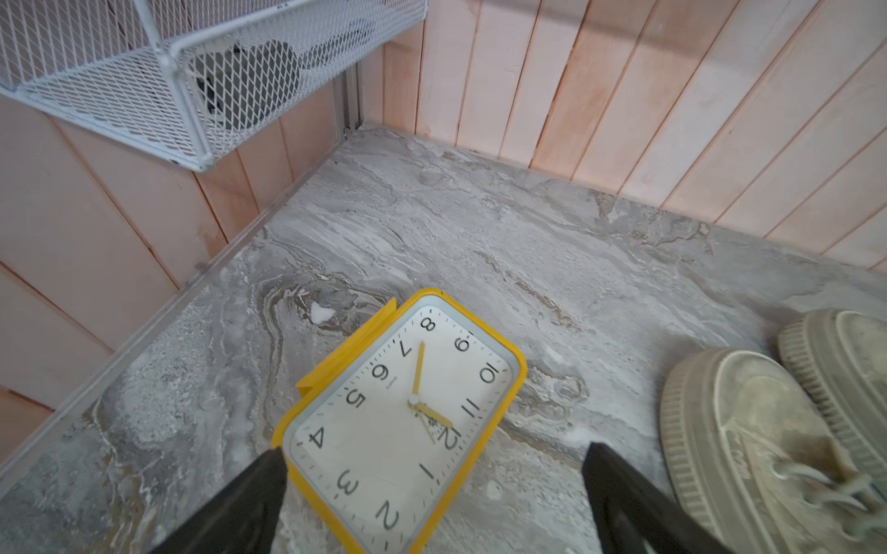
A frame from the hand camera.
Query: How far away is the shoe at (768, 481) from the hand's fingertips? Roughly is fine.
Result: Around 22 centimetres
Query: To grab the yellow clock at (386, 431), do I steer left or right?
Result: Left
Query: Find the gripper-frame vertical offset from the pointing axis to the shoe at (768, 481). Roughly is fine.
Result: Down: 9 centimetres
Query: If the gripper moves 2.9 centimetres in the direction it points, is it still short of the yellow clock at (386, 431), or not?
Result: Yep
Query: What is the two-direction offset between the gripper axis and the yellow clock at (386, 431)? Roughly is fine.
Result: Left: 3 centimetres, down: 7 centimetres
